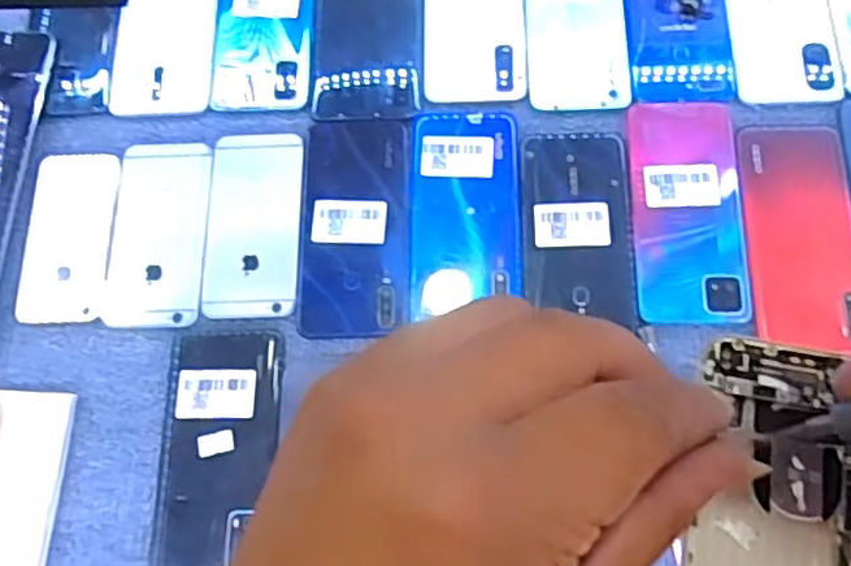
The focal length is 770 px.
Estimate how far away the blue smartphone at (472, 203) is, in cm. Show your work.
Edges: (445, 112), (445, 313)
Actual size across the line of sight ≈ 14.1 cm
Apparent size = 313 − 112 = 201 px
Depth = focal length × actual size / apparent size = 770 × 14.1 / 201 = 54.0 cm
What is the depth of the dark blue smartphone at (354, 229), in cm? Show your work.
Edges: (357, 119), (353, 338)
Actual size across the line of sight ≈ 15.3 cm
Apparent size = √((357 − 353)² + (338 − 119)²) = 219 px
Depth = focal length × actual size / apparent size = 770 × 15.3 / 219 = 53.8 cm
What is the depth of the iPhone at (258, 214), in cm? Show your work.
Edges: (257, 134), (248, 318)
Actual size across the line of sight ≈ 13.1 cm
Apparent size = √((257 − 248)² + (318 − 134)²) = 184 px
Depth = focal length × actual size / apparent size = 770 × 13.1 / 184 = 54.8 cm
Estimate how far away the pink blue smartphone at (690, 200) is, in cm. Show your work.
Edges: (678, 104), (697, 324)
Actual size across the line of sight ≈ 15.3 cm
Apparent size = √((697 − 678)² + (324 − 104)²) = 221 px
Depth = focal length × actual size / apparent size = 770 × 15.3 / 221 = 53.3 cm
